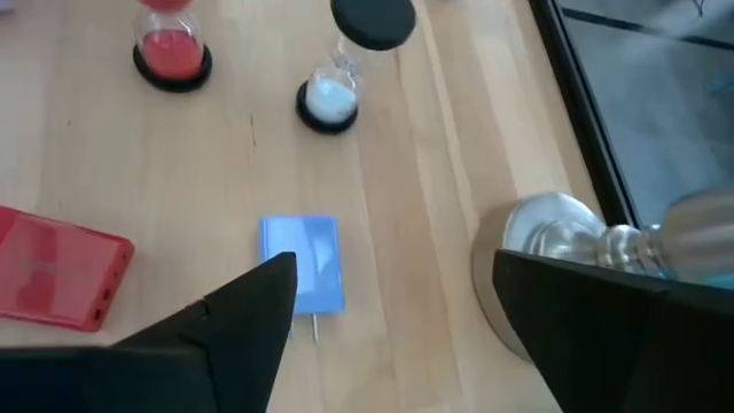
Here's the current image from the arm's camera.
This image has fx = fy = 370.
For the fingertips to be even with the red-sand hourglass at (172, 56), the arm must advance 0.15 metres.
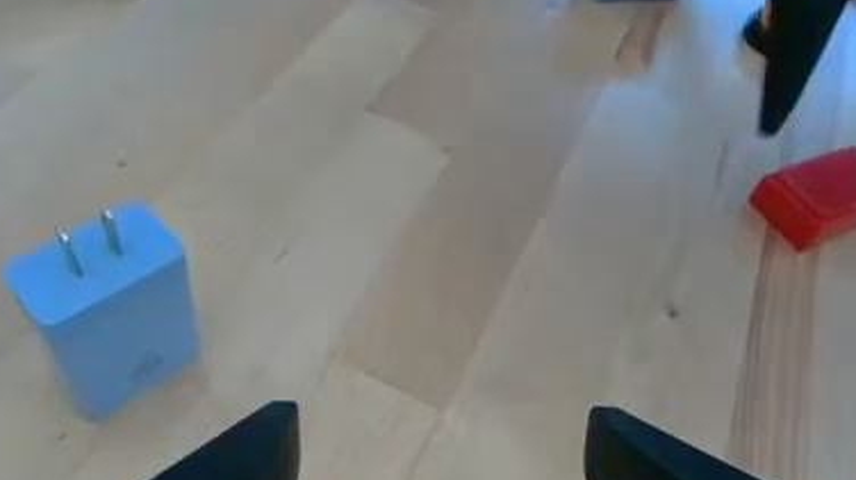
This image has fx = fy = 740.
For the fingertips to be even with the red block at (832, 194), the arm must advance 0.23 metres.
